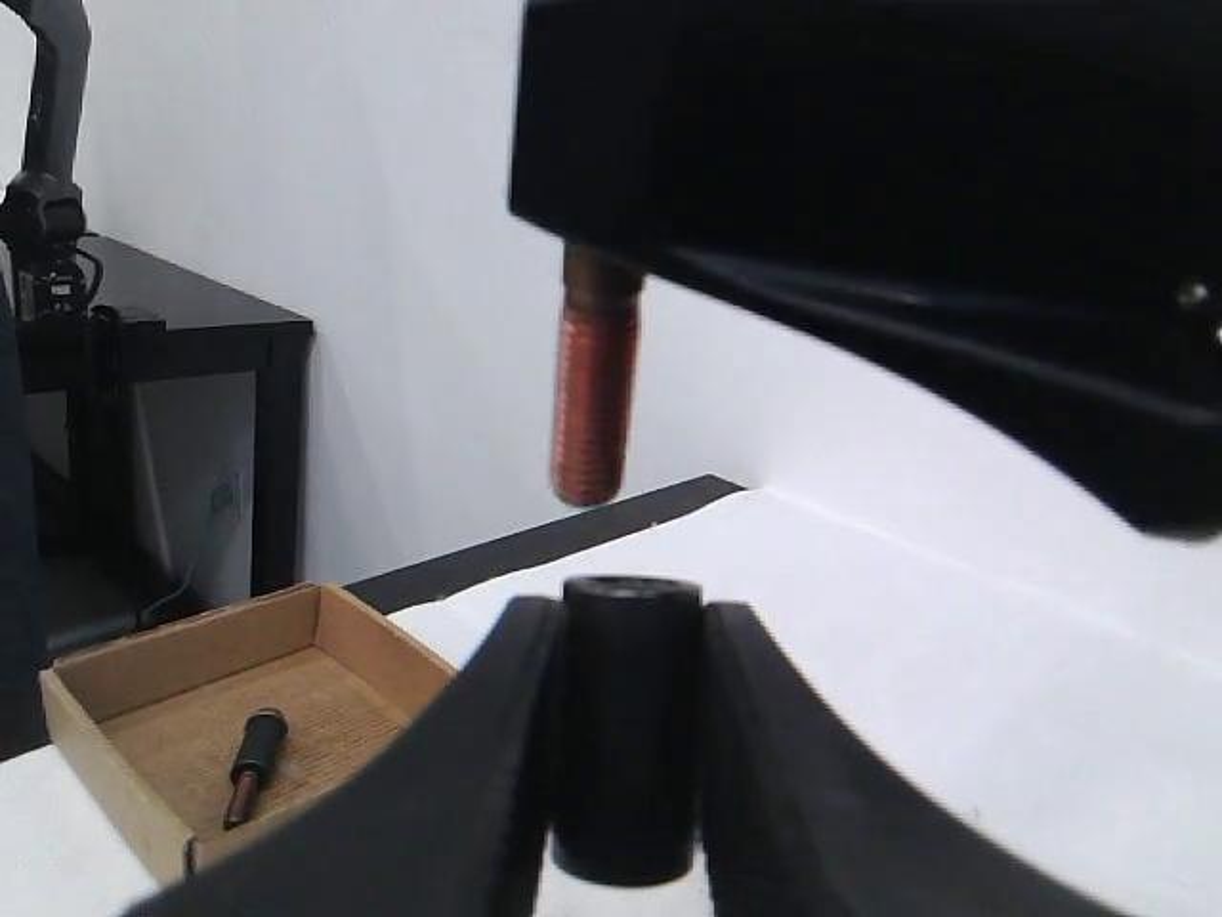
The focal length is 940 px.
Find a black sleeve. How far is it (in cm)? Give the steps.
Pixel: (627, 736)
Endpoints: (557, 729), (697, 735)
Size in pixels = sqrt((697 - 557)**2 + (735 - 729)**2) = 140 px
Actual size ~ 1.6 cm
Distance = focal length * actual size / size in pixels = 940 * 1.6 / 140 = 10.7 cm
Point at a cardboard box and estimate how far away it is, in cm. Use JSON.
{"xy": [191, 650], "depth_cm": 51.2}
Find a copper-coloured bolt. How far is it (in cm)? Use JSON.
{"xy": [594, 411], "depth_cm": 10.5}
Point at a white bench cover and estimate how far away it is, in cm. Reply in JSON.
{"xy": [991, 631], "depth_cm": 68.0}
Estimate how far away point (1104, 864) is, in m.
0.461
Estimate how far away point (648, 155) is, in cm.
8.1
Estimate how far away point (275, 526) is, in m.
1.513
